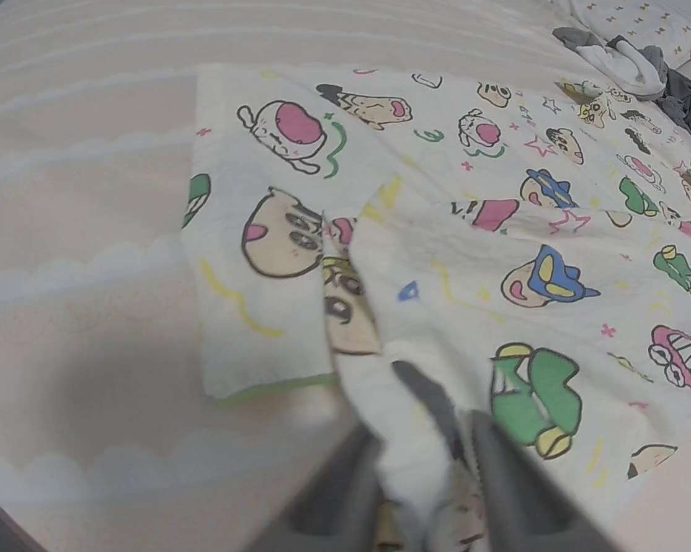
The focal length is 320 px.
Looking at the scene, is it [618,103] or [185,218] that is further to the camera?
[618,103]

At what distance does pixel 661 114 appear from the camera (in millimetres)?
407

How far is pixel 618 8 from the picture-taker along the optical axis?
2.241 ft

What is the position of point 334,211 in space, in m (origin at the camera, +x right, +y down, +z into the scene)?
(-0.005, -0.027, 0.137)

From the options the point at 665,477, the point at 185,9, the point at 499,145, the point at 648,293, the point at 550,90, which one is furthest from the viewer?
the point at 550,90

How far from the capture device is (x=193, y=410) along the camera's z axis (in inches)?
3.93

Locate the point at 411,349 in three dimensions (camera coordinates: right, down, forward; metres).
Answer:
(0.020, 0.023, 0.096)

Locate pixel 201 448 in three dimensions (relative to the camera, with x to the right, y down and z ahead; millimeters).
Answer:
(-47, 53, 94)

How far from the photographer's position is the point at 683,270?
0.141 m

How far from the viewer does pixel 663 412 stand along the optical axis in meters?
0.091

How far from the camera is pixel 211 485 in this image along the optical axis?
0.089 m

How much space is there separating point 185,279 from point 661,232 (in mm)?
281

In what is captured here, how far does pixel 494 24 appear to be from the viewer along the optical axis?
404 mm

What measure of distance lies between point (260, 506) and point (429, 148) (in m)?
0.184

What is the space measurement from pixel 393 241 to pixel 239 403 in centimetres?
8.1

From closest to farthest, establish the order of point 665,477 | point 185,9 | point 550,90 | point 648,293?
point 665,477 → point 648,293 → point 185,9 → point 550,90

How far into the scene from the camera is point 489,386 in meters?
0.087

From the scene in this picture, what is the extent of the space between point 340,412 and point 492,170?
163mm

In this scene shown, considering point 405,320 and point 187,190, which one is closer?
point 405,320

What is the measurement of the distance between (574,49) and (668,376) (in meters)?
0.658

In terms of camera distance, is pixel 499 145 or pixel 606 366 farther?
pixel 499 145

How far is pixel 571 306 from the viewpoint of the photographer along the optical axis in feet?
0.406

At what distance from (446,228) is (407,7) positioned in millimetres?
410
